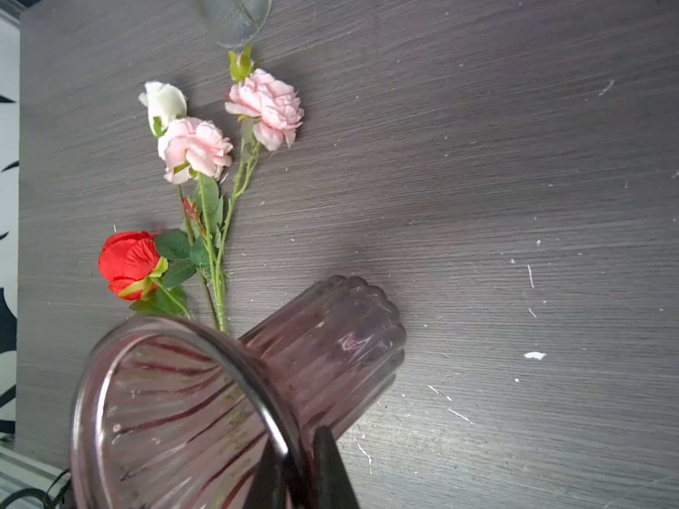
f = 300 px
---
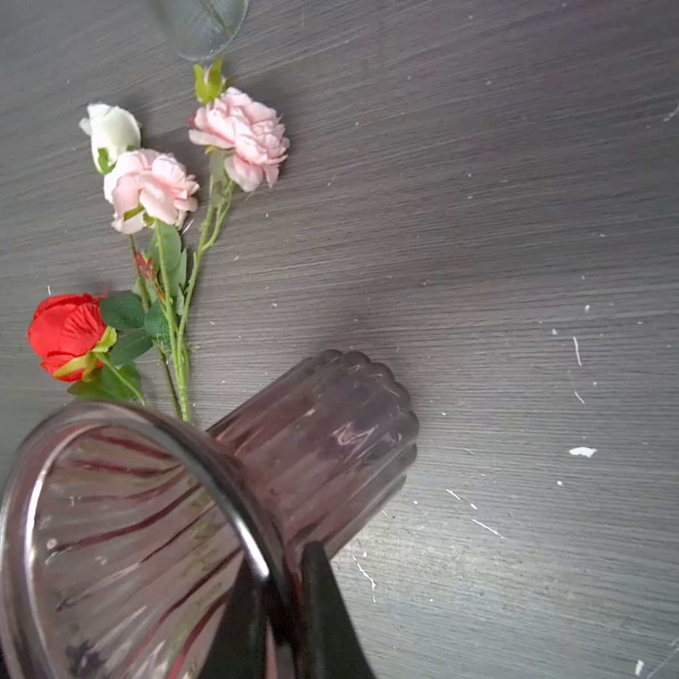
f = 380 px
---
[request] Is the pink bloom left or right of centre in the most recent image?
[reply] left
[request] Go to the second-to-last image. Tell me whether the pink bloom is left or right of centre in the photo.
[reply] left
